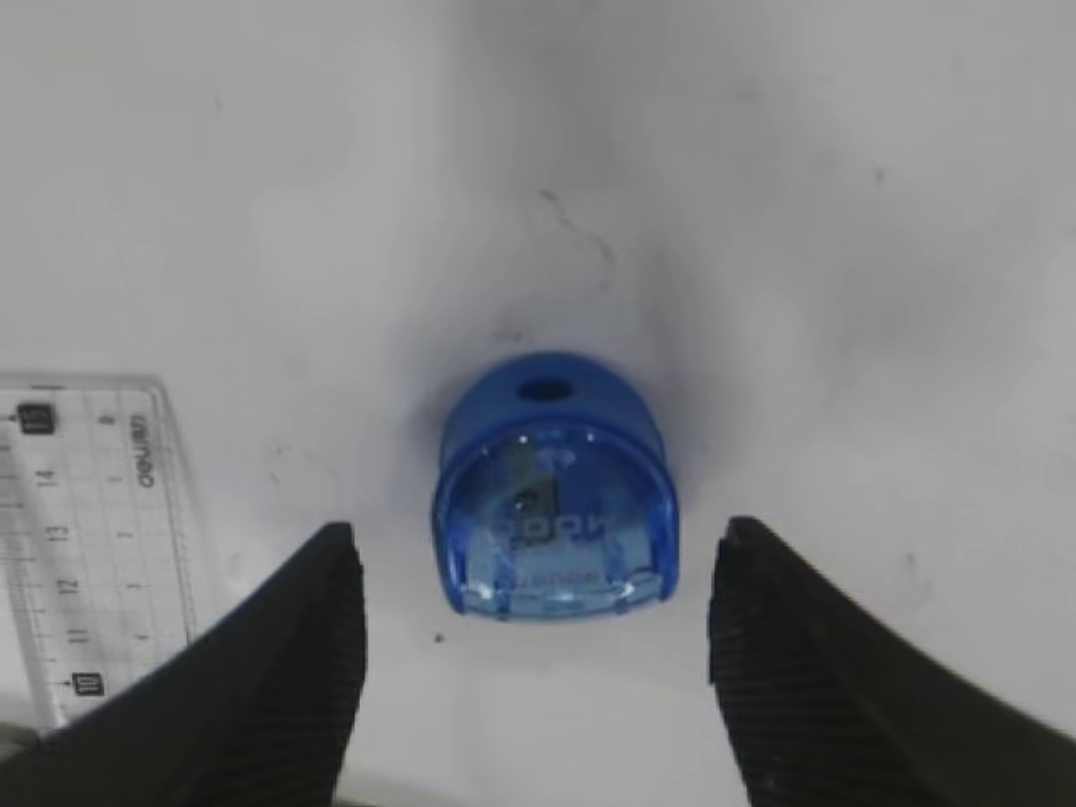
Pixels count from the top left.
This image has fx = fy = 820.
Measured across, the blue pencil sharpener comes to 34 mm.
The camera's distance to the blue pencil sharpener comes out to 113 mm.
